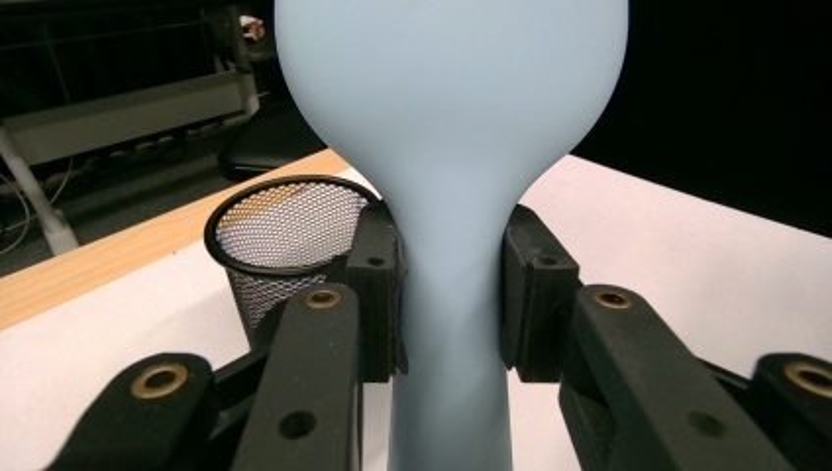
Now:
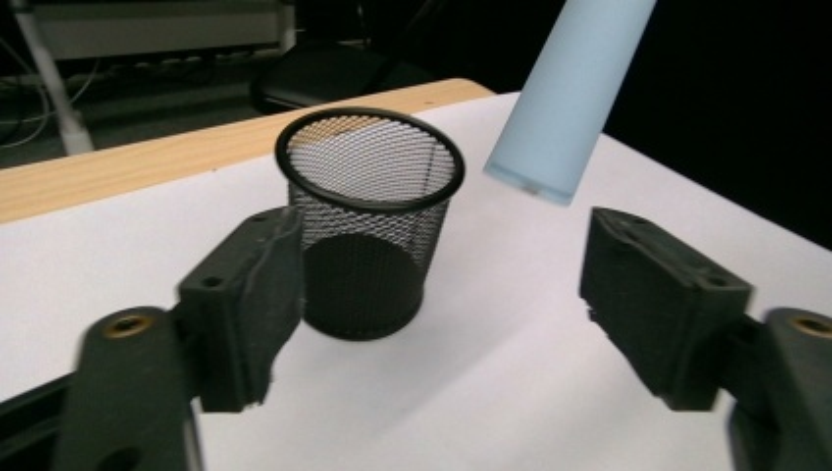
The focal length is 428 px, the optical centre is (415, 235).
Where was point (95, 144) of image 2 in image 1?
[78, 239]
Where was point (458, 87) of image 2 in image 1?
hidden
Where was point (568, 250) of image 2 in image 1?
hidden
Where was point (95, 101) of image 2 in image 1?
[74, 196]
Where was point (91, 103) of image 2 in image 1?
[71, 199]
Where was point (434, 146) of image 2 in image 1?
[358, 200]
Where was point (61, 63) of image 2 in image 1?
[36, 168]
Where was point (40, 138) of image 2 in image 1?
[25, 241]
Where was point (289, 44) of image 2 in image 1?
[253, 109]
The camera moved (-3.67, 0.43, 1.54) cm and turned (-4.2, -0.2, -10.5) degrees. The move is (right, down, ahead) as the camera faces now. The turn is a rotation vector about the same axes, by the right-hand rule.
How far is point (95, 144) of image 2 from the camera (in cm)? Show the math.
In image 1: (78, 239)
Lens distortion: small
With the camera's turn undone = (78, 239) rotated by (4.2, 0.2, 10.5) degrees = (86, 146)
Parallax in x = 86 - 95 = -9 px, too small to triangulate
Depth by eye: about 136.2 cm
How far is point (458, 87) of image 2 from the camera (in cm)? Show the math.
In image 1: hidden, so can't triangulate
Depth by eye: about 58.3 cm
